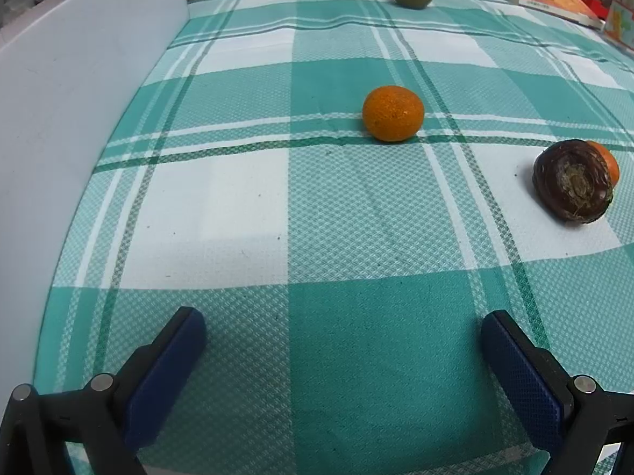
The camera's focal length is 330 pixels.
Judging by the image, how wide do you think the orange fruit @ <392, 108> is? Answer in centimeters.
Around 3.1 centimetres across.
How far is it from the dark fruit @ <571, 174> over to the orange fruit @ <392, 108>? Answer in centimeters.
approx 9.4 centimetres
Camera distance of the dark fruit @ <571, 174>? Answer in centimeters.
About 13.1 centimetres.
